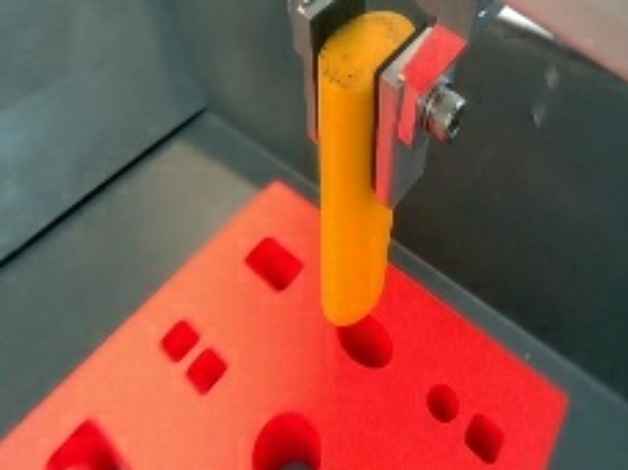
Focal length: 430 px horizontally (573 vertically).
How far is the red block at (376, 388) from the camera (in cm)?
24.5
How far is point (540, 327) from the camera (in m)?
0.318
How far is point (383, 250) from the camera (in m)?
0.171
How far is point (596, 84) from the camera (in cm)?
25.6
